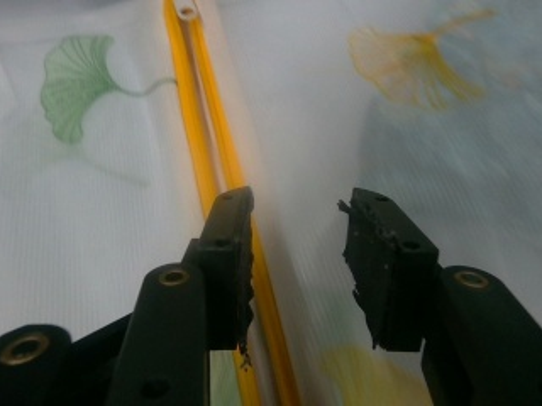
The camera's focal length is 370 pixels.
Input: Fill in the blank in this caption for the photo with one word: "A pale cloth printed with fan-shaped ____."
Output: Leaves
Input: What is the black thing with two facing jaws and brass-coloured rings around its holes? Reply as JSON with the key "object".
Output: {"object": "gripper"}
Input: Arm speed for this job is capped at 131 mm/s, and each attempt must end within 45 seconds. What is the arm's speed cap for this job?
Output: The arm's speed is capped at 131 mm/s.
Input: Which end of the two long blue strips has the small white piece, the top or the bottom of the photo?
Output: The strips are orange-yellow, not blue, and the white piece is at the top.
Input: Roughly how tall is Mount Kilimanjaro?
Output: About 5,895 metres
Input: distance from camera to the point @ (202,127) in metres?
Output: 0.145
